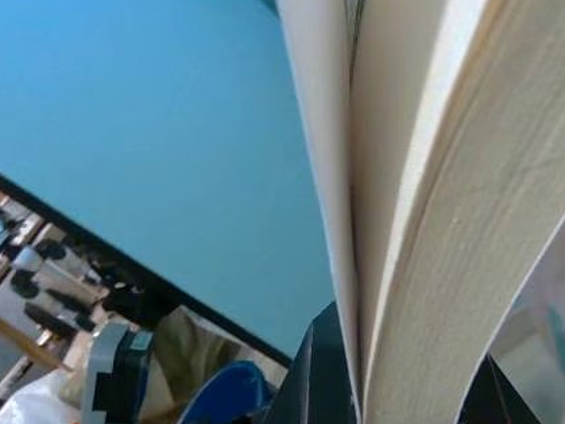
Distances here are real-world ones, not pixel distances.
measured distance pixel (414, 359) to pixel (238, 251):
79.1 cm
closer to camera (pixel (317, 347) vs pixel (240, 290)):
pixel (317, 347)
estimated 3D distance, pixel (306, 411) to pixel (240, 290):
80.9 cm
range pixel (101, 219) to pixel (313, 363):
79.2 cm
